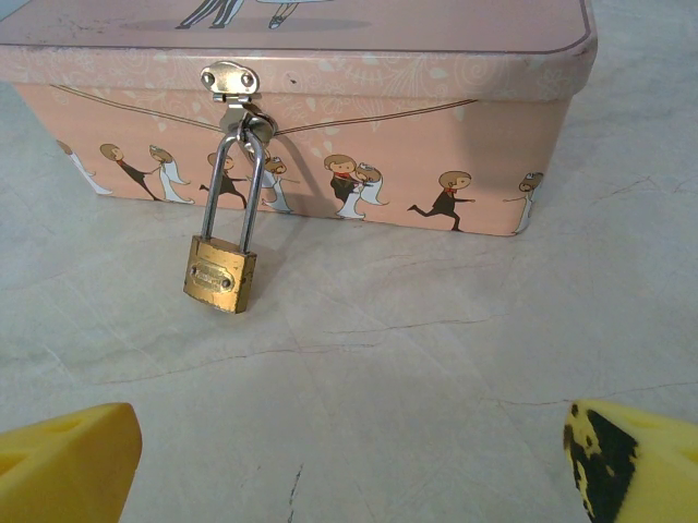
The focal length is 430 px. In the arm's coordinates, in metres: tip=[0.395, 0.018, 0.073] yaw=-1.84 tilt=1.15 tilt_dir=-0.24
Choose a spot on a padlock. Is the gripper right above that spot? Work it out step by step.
Padlock: at (219, 266)
Spot straight below the gripper: (365, 487)
Gap right in the image ≈ -0.056 m
Gap up in the image ≈ 0.079 m
Image right, in the arm's axes = (cos(yaw), sin(yaw)) = (cos(-1.84), sin(-1.84)) = (-0.266, -0.964)
Image up, in the arm's axes = (-sin(yaw), cos(yaw)) = (0.964, -0.266)
Move = gap right * image right + gap up * image up = -0.056 * (-0.266, -0.964) + 0.079 * (0.964, -0.266) = (0.091, 0.033) m
New position = tip + move = (0.395, 0.018) + (0.091, 0.033) = (0.486, 0.051) m
Length of the move = sqrt(0.091^2 + 0.033^2) = 0.097 m
Lined up (within 0.02 m)? 0.097 >= 0.02, so no
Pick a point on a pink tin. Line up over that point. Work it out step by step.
Pink tin: at (418, 111)
Spot straight below the gripper: (365, 487)
Gap right in the image ≈ 0.027 m
Gap up in the image ≈ 0.107 m
Image right, in the arm's axes = (cos(yaw), sin(yaw)) = (cos(-1.84), sin(-1.84)) = (-0.266, -0.964)
Image up, in the arm's axes = (-sin(yaw), cos(yaw)) = (0.964, -0.266)
Move = gap right * image right + gap up * image up = 0.027 * (-0.266, -0.964) + 0.107 * (0.964, -0.266) = (0.096, -0.054) m
New position = tip + move = (0.395, 0.018) + (0.096, -0.054) = (0.491, -0.036) m
Length of the move = sqrt(0.096^2 + (-0.054)^2) = 0.110 m
Lined up already (within 0.02 m)? 0.110 >= 0.02, so no
